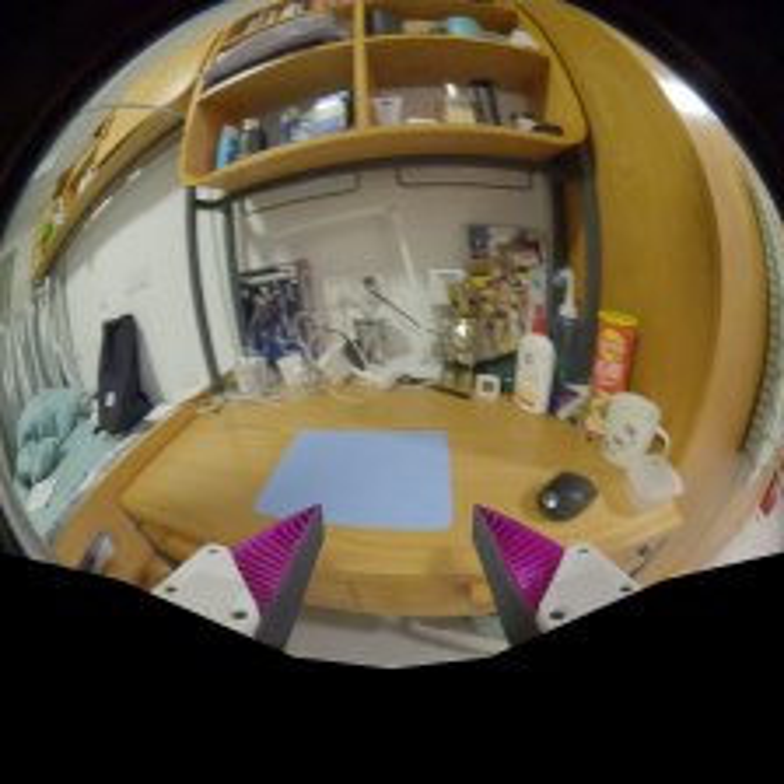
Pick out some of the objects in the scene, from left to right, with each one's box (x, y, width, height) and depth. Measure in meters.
- blue mouse pad: [256, 430, 196, 98]; 0.422 m
- white bottle: [514, 304, 42, 109]; 0.492 m
- black computer mouse: [536, 472, 62, 50]; 0.295 m
- red chip can: [581, 312, 56, 126]; 0.373 m
- white mug: [602, 392, 70, 77]; 0.326 m

